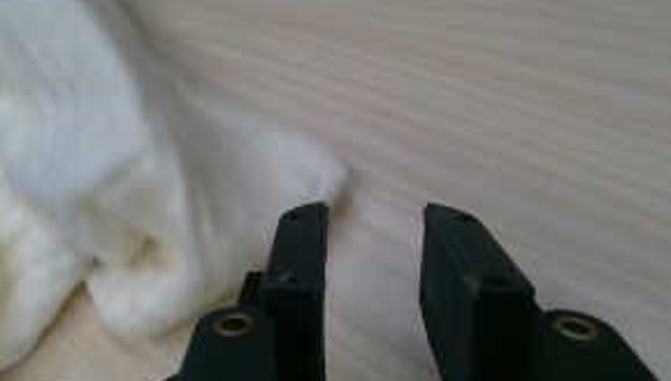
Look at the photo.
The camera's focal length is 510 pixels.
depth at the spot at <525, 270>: 14 centimeters
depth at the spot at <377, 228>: 15 centimeters
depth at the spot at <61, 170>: 14 centimeters
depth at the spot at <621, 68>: 17 centimeters
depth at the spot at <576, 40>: 18 centimeters
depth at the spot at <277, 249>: 8 centimeters
